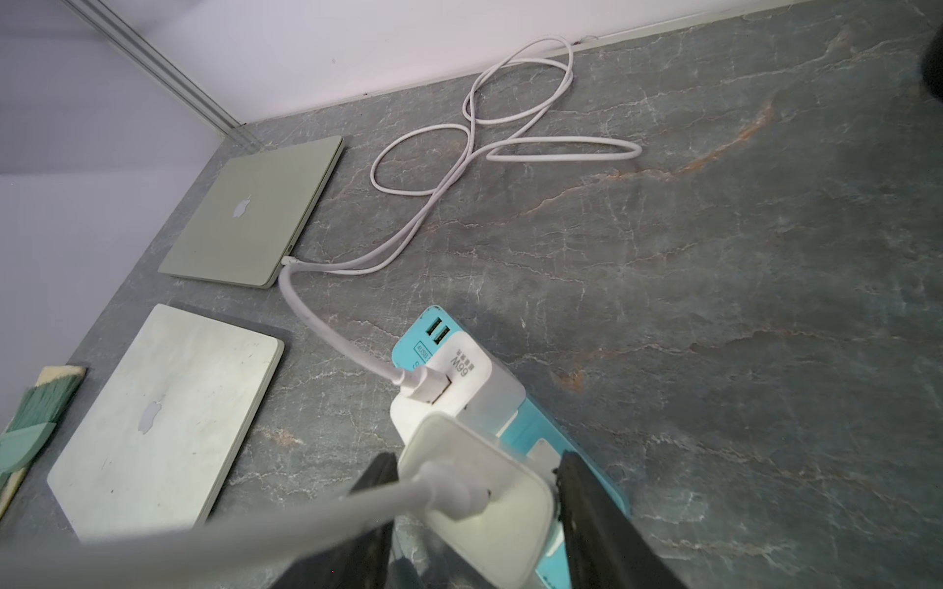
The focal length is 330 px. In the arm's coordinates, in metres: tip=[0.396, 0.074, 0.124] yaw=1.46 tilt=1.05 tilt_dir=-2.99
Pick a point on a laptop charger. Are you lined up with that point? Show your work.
Laptop charger: pixel (483, 397)
Where the gripper would land if lowered vertically: (482, 476)
Error right in the picture ~ -0.013 m
Error up in the picture ~ 0.030 m
Picture right, in the arm's axes = (cos(yaw), sin(yaw)) = (cos(1.46), sin(1.46)) = (0.111, 0.994)
Picture up, in the arm's axes = (-sin(yaw), cos(yaw)) = (-0.994, 0.111)
Move = error right * picture right + error up * picture up = -0.013 * (0.111, 0.994) + 0.030 * (-0.994, 0.111) = (-0.031, -0.010) m
New position = tip + move = (0.396, 0.074) + (-0.031, -0.010) = (0.365, 0.064) m
Length of the move = sqrt((-0.031)**2 + (-0.010)**2) = 0.033 m
Lined up (within 0.02 m)? 0.033 >= 0.02, so no
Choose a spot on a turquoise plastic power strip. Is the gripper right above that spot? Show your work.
Turquoise plastic power strip: pixel (532, 426)
Where the gripper would land if lowered vertically: (482, 476)
Error right in the picture ~ -0.003 m
Error up in the picture ~ 0.025 m
Picture right, in the arm's axes = (cos(yaw), sin(yaw)) = (cos(1.46), sin(1.46)) = (0.111, 0.994)
Picture up, in the arm's axes = (-sin(yaw), cos(yaw)) = (-0.994, 0.111)
Move = error right * picture right + error up * picture up = -0.003 * (0.111, 0.994) + 0.025 * (-0.994, 0.111) = (-0.025, 0.000) m
New position = tip + move = (0.396, 0.074) + (-0.025, 0.000) = (0.371, 0.074) m
Length of the move = sqrt((-0.025)**2 + 0.000**2) = 0.025 m
Lined up (within 0.02 m)? 0.025 >= 0.02, so no
